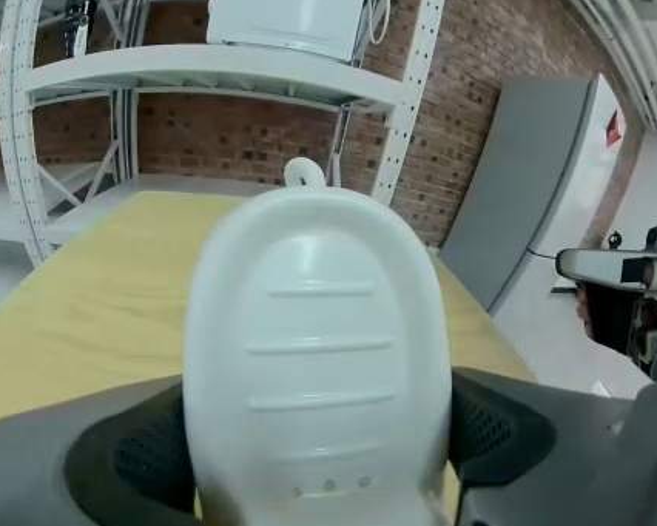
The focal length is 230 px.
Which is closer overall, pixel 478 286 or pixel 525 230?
pixel 525 230

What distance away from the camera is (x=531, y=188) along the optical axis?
2.764 feet

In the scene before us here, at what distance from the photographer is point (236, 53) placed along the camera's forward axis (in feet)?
1.02

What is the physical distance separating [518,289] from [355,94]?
3.580ft

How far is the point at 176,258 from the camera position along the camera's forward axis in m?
0.27

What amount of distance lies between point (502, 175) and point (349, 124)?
0.80 m

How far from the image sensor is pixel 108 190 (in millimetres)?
649

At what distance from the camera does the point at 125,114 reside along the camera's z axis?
670 millimetres

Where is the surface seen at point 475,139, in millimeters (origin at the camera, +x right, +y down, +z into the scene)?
(849, -699, 1118)

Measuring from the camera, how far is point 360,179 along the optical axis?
114.6 centimetres

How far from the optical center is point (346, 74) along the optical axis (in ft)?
1.21

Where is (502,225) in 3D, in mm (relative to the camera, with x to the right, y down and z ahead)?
(859, -178, 1001)

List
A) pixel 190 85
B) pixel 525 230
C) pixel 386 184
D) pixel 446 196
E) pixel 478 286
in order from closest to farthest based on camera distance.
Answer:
pixel 386 184 < pixel 190 85 < pixel 525 230 < pixel 478 286 < pixel 446 196

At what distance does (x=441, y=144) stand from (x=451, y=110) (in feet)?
0.62

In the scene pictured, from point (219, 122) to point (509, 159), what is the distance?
1376 millimetres

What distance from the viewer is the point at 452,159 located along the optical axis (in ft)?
3.83

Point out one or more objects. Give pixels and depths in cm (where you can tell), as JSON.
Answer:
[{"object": "brick wall", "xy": [502, 40]}, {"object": "white box", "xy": [290, 2]}, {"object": "white metal rack", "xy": [238, 73], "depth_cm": 34.4}]

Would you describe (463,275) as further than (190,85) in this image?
Yes
